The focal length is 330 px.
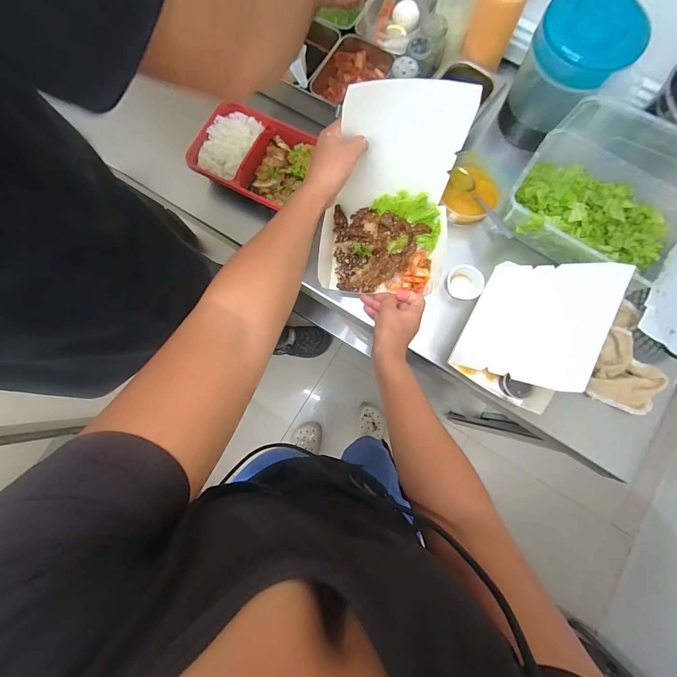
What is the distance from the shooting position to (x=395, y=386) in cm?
39.4

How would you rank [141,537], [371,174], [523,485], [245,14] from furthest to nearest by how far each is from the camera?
[523,485] → [371,174] → [245,14] → [141,537]

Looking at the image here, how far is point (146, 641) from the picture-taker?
12.9 centimetres

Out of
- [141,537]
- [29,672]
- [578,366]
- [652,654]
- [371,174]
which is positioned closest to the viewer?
[29,672]

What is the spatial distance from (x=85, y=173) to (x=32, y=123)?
6.3 centimetres

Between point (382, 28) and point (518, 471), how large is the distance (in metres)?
1.589

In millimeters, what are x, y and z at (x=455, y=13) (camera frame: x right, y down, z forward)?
(180, -498, 501)

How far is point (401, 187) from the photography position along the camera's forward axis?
48.7 cm

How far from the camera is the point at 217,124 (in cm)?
54.2

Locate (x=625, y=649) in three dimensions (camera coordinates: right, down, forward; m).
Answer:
(0.906, 0.981, 1.032)

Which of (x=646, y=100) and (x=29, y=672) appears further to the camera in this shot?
(x=646, y=100)

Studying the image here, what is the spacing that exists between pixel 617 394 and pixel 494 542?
359 mm

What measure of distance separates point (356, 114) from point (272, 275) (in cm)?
23.1

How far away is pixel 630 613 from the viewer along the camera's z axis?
105.0 cm

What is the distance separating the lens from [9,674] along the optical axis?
109mm

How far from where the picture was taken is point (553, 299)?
408mm

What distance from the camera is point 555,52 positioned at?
17.87 inches

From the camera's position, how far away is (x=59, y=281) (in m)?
0.351

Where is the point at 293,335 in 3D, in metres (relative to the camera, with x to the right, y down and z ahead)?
(-0.169, -0.010, 1.230)

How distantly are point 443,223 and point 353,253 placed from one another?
0.145 metres

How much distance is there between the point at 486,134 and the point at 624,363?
0.477 metres

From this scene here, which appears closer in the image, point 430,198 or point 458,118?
point 458,118

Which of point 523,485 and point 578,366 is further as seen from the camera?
point 523,485
